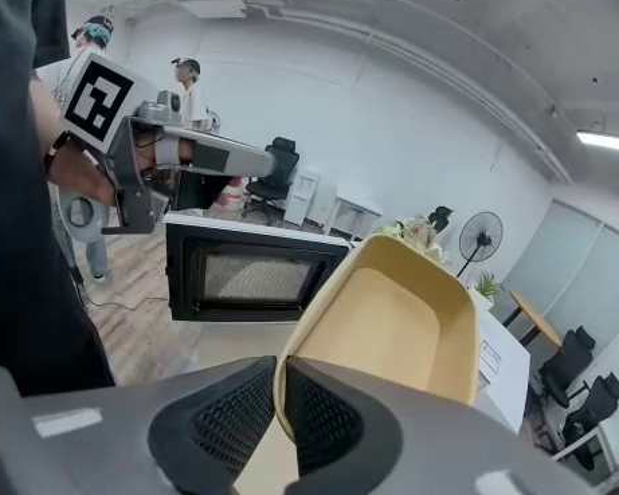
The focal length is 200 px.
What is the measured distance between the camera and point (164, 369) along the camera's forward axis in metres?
0.87

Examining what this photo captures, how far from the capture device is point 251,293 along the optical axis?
0.44 meters

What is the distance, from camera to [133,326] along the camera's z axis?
98.3 centimetres

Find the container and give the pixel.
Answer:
[400,317]

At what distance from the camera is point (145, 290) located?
4.135ft

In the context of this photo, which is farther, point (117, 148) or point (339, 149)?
point (339, 149)

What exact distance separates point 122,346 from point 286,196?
2.82 meters

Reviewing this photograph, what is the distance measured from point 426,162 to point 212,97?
3.64 metres

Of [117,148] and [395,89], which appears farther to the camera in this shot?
[395,89]

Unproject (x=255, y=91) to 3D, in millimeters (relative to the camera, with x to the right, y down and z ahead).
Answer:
(-788, -2510, 2759)

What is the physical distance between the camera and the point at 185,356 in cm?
100.5

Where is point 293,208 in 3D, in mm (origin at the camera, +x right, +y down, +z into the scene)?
(-253, -630, 3238)

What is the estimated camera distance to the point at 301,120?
2897 mm

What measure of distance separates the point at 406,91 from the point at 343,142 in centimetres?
128.0

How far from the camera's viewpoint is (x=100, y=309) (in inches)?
36.90

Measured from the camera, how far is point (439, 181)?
119.26 inches

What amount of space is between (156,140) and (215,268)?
278mm

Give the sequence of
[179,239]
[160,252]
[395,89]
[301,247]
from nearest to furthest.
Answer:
[179,239]
[301,247]
[160,252]
[395,89]
